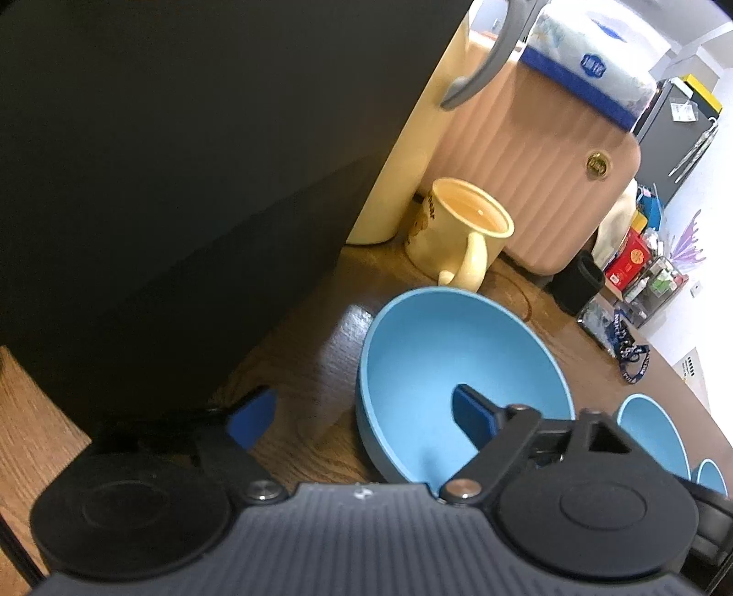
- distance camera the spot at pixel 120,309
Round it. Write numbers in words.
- nine centimetres
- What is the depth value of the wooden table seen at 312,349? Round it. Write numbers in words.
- twenty-five centimetres
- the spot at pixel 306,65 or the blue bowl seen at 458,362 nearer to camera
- the spot at pixel 306,65
